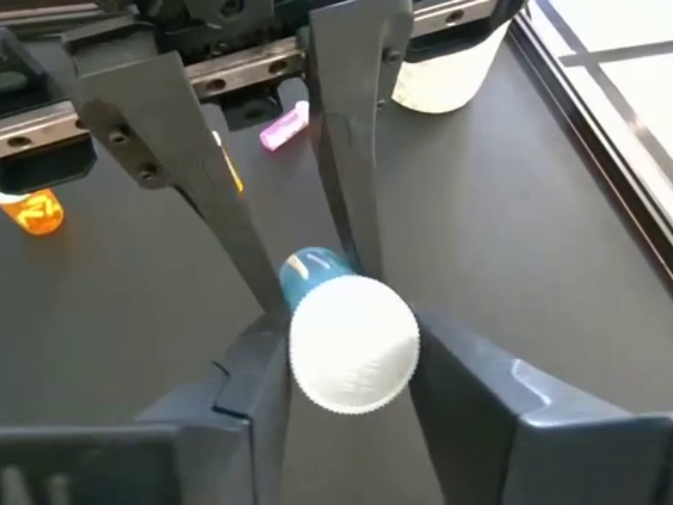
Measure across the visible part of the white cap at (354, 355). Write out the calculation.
Actual size ≈ 2.7 cm
Edge pixels: (354, 277), (354, 413)
Size in the image = 413 − 277 = 136 px
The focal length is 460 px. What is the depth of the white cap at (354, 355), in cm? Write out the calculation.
Depth = focal length × actual size / size in the image = 460 × 2.7 / 136 = 9.1 cm
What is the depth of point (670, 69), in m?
2.077
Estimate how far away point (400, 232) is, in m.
0.459
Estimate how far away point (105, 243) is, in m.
0.436
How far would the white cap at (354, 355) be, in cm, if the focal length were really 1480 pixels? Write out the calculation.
Depth = focal length × actual size / size in the image = 1480 × 2.7 / 136 = 29.4 cm
